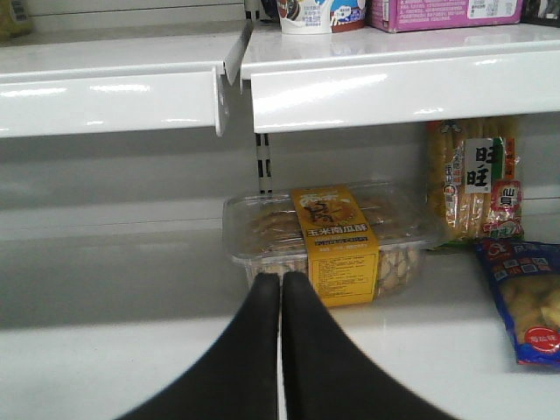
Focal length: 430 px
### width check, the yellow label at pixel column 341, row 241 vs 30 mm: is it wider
Yes

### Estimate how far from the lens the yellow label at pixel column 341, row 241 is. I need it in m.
Maybe 0.441 m.

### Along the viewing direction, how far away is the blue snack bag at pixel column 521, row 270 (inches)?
I'd estimate 18.6 in.

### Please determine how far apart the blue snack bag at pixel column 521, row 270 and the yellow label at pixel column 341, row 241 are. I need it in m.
Best guess: 0.203 m.

